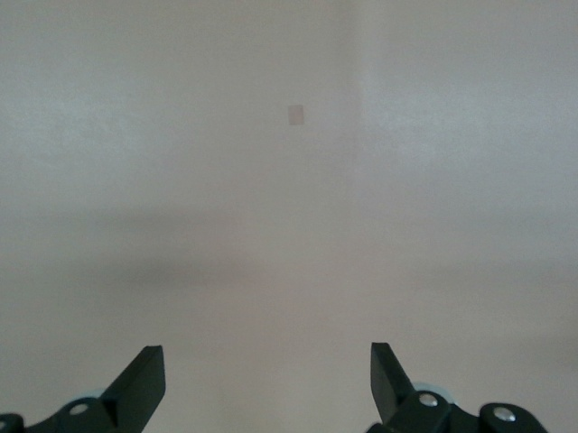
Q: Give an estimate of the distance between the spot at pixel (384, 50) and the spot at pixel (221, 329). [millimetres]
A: About 524 mm.
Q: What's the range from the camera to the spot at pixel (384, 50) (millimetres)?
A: About 534 mm.
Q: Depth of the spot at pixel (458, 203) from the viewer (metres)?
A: About 0.573 m.
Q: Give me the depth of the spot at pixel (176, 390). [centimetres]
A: About 61.4 cm.
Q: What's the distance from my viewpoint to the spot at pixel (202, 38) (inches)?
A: About 20.7 in.
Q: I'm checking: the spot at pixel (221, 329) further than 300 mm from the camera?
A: Yes.
